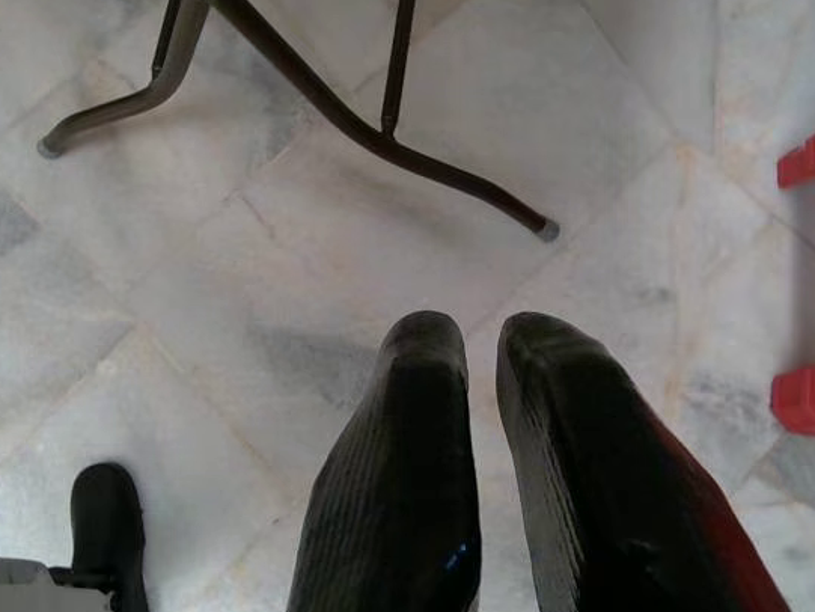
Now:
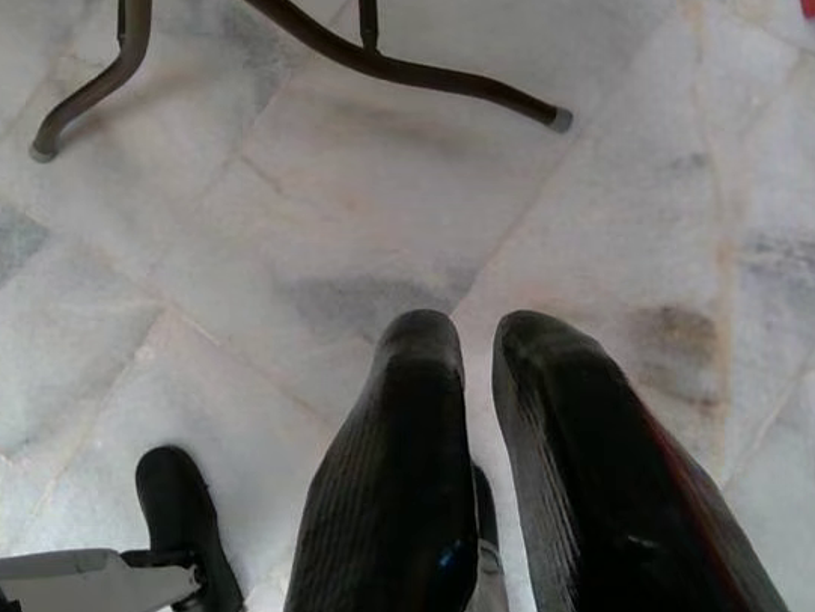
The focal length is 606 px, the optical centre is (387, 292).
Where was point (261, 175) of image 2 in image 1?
[258, 219]
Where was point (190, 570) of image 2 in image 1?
[108, 596]
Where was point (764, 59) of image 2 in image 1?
[738, 215]
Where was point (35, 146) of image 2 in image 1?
[44, 142]
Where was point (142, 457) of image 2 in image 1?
[83, 470]
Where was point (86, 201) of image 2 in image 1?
[83, 205]
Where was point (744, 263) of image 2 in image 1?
[688, 398]
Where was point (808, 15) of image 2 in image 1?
[781, 185]
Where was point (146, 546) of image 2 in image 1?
[68, 563]
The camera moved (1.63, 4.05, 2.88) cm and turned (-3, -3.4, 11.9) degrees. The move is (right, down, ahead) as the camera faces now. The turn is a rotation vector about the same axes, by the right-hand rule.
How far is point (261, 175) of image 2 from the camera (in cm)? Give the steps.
In image 1: (258, 219)
Lens distortion: small
Corrected for the turn = (258, 219) rotated by (3, 3.4, -11.9) degrees = (279, 212)
Disparity in y = 212 − 175 = 37 px
Pixels from centre = 212 − 292 = -80 px
Depth = (focal length × move down − pixels from centre × move ahead) / disparity = (606 × 4.05 − (-80) × 2.88) / 37 = (2454.3 − (-230.4)) / 37 = 2684.7 / 37 = 72.6 cm
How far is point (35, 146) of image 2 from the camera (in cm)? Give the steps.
In image 1: (44, 142)
Lens distortion: small
Corrected for the turn = (44, 142) rotated by (3, 3.4, -11.9) degrees = (60, 183)
Disparity in y = 183 − 146 = 37 px
Pixels from centre = 183 − 292 = -109 px
Depth = (focal length × move down − pixels from centre × move ahead) / disparity = (606 × 4.05 − (-109) × 2.88) / 37 = (2454.3 − (-313.92)) / 37 = 2768.22 / 37 = 74.8 cm
